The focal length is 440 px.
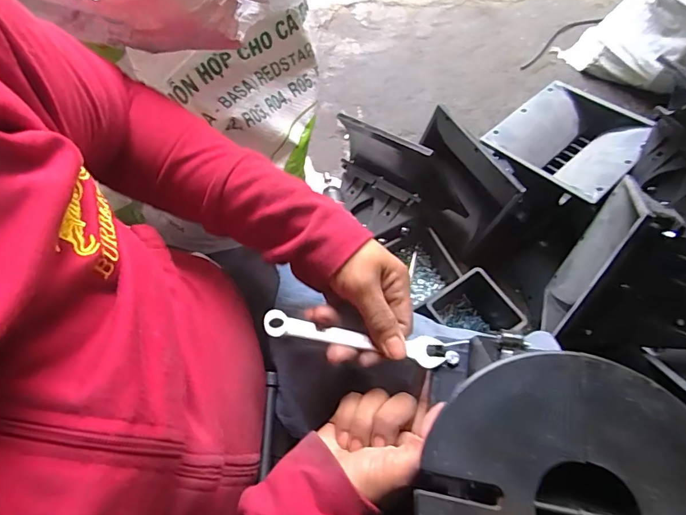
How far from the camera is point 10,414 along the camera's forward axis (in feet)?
0.598

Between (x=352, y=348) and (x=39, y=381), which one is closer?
(x=39, y=381)

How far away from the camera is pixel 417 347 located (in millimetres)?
327

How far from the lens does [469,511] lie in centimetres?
15.9

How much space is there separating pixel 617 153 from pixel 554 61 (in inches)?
22.83

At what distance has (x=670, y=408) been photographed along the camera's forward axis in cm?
17.2

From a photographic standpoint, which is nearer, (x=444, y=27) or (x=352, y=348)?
(x=352, y=348)

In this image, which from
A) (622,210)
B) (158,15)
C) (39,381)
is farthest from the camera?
(622,210)

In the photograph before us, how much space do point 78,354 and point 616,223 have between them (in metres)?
0.756

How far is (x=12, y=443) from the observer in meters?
0.181

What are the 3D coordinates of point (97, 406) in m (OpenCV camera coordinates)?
(-0.110, 0.067, 0.195)

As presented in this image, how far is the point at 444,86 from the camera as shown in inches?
45.50

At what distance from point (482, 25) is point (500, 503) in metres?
1.391

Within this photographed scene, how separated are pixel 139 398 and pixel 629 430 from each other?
210 mm

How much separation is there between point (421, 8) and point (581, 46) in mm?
467

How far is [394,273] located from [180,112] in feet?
0.754

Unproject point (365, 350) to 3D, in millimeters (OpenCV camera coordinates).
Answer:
(17, 70, 328)

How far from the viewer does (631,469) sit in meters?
0.162

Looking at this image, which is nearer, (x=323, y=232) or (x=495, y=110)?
(x=323, y=232)

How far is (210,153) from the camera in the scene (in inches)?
14.08

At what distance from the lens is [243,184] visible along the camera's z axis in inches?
13.56

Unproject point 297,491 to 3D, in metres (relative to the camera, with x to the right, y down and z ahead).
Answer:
(-0.030, 0.154, 0.287)

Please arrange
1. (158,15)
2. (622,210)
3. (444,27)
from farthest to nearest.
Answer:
(444,27) > (622,210) > (158,15)
